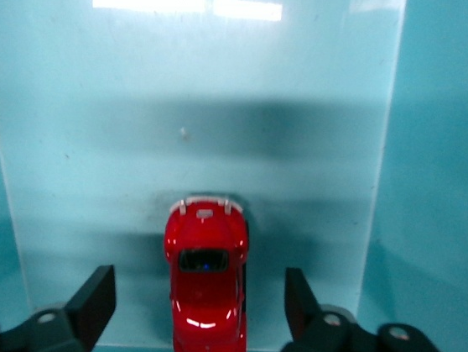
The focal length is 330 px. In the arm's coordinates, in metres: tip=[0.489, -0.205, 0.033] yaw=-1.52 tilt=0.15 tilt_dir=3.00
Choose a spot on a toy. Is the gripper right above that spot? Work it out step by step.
Toy: at (206, 235)
Spot straight below the gripper: (203, 277)
Gap right in the picture: about 0.002 m
Gap up in the picture: about 0.021 m
Picture right, in the arm's axes = (cos(yaw), sin(yaw)) = (cos(-1.52), sin(-1.52)) = (0.051, -0.999)
Picture up, in the arm's axes = (-sin(yaw), cos(yaw)) = (0.999, 0.051)
Move = gap right * picture right + gap up * picture up = 0.002 * (0.051, -0.999) + 0.021 * (0.999, 0.051) = (0.021, -0.001) m
New position = tip + move = (0.489, -0.205) + (0.021, -0.001) = (0.510, -0.206) m
Distance to move = sqrt(0.021^2 + (-0.001)^2) = 0.021 m
Lined up (within 0.02 m)? 0.021 >= 0.02, so no
